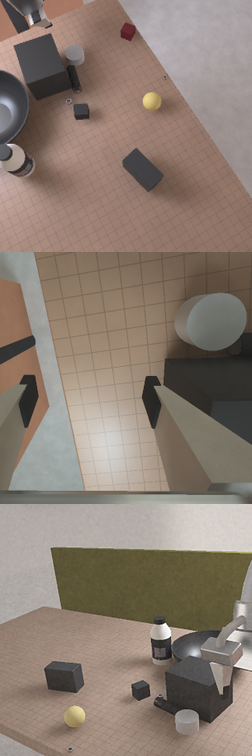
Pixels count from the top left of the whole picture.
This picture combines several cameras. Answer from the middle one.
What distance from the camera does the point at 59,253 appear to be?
0.479 feet

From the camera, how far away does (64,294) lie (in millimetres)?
159

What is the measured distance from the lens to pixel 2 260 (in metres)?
0.71

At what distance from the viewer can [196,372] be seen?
0.16 m

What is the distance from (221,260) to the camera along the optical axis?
6.55 inches

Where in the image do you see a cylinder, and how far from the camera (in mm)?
(211, 321), 157 mm

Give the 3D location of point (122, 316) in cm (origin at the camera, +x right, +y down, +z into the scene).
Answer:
(-0.4, -5.8, 17.3)

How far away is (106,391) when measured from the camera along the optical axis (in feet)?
0.65

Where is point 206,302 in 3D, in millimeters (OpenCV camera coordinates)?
(60, -58, 151)

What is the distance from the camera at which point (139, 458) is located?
23.3 cm

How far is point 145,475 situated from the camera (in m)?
0.24

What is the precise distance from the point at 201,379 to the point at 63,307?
12.9 centimetres
